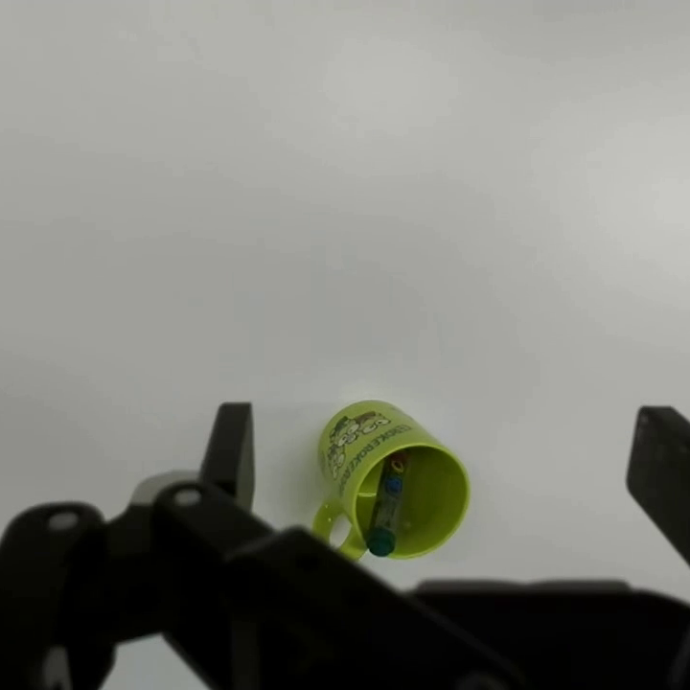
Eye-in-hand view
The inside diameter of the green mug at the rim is 79 mm.
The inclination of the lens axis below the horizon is 68°.
